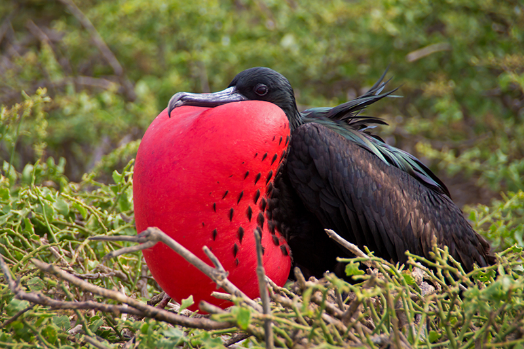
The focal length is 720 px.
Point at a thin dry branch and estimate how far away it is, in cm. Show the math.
Location: (186, 254)
Edge pixels: (93, 237), (261, 306)
Span in pixels = sqrt((261 - 93)^2 + (306 - 237)^2) = 182 px
Actual span: about 18.9 cm
Distance from the camera = focal length * actual span / span in pixels = 720 * 18.9 / 182 = 74.8 cm
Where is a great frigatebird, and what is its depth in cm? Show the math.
Location: (348, 183)
Edge pixels: (178, 93), (471, 269)
Span in pixels = sqrt((471 - 178)^2 + (269 - 93)^2) = 342 px
Actual span: about 52.3 cm
Distance from the camera = focal length * actual span / span in pixels = 720 * 52.3 / 342 = 110.1 cm
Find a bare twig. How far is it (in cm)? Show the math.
Location: (131, 300)
Edge pixels: (33, 261), (230, 326)
Span in pixels = sqrt((230 - 33)^2 + (326 - 261)^2) = 207 px
Actual span: about 21.5 cm
Distance from the camera = focal length * actual span / span in pixels = 720 * 21.5 / 207 = 74.8 cm
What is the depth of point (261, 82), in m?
1.094
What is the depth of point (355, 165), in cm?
106.6
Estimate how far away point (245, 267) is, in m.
0.972
